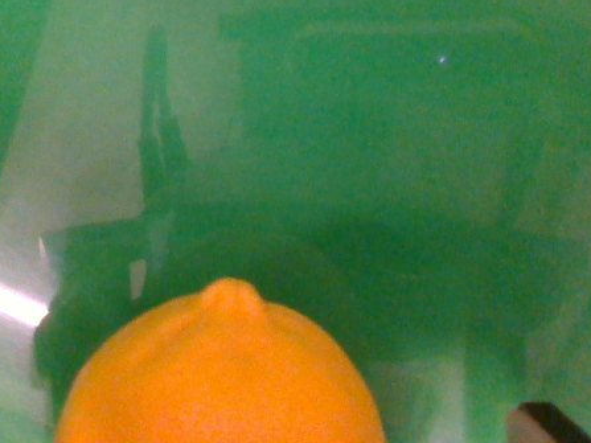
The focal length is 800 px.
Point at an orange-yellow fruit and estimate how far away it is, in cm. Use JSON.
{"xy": [221, 364], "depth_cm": 11.2}
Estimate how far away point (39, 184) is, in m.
0.155
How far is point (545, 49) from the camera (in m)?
0.146
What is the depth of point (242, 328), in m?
0.119
